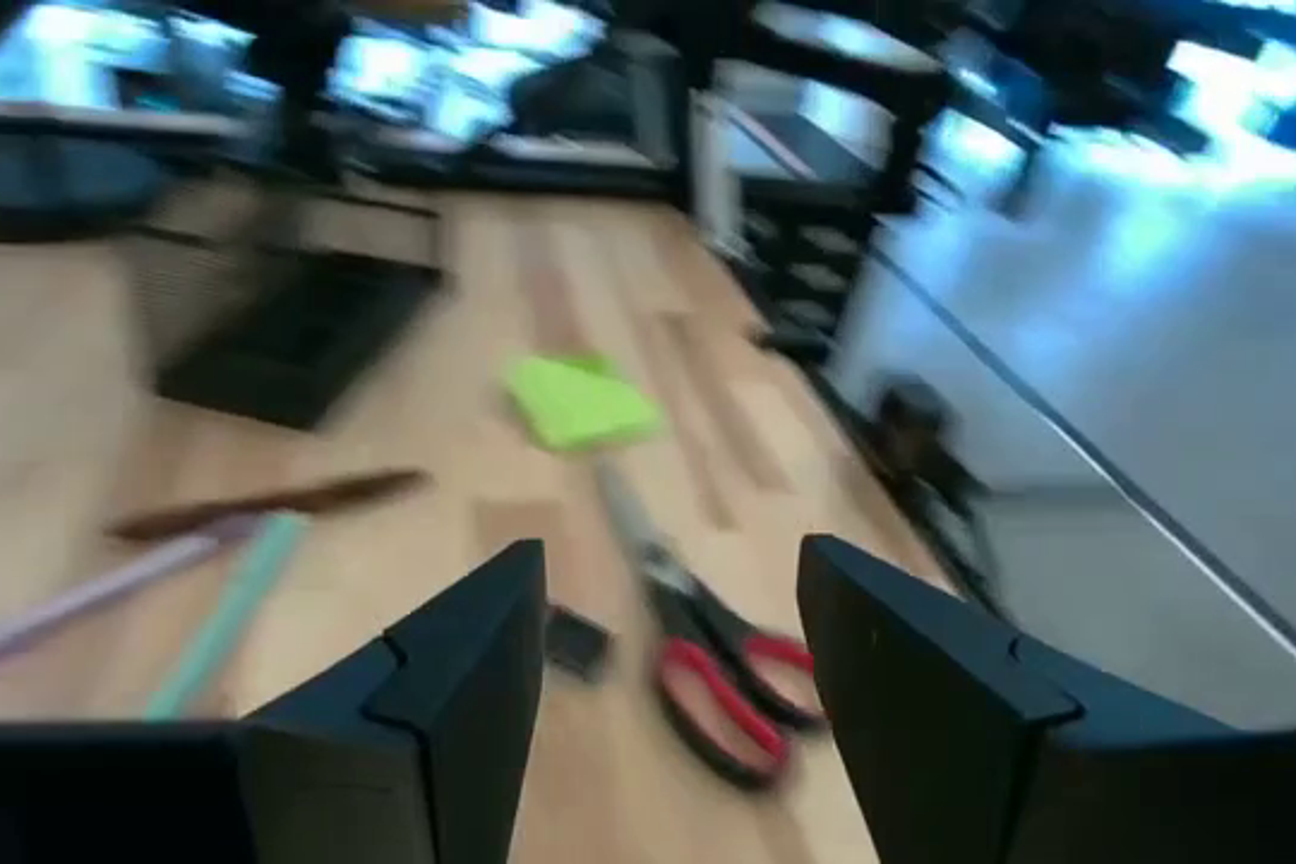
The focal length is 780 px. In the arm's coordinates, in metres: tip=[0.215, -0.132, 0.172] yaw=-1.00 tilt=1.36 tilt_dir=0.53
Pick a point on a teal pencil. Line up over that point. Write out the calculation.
Teal pencil: at (279, 531)
Going straight down, the gripper lands: below the picture
Offset right in the picture ≈ -0.130 m
Offset up in the picture ≈ 0.193 m
Picture right, in the arm's axes = (cos(yaw), sin(yaw)) = (cos(-1.00), sin(-1.00)) = (0.540, -0.841)
Picture up, in the arm's axes = (-sin(yaw), cos(yaw)) = (0.841, 0.540)
Move = offset right × picture right + offset up × picture up = -0.130 × (0.540, -0.841) + 0.193 × (0.841, 0.540) = (0.092, 0.214) m
Goal = tip + move = (0.215, -0.132) + (0.092, 0.214) = (0.307, 0.082) m
Distance to move = √(0.092² + 0.214²) = 0.233 m
Already lined up (within 0.02 m)? 0.233 ≥ 0.02, so no
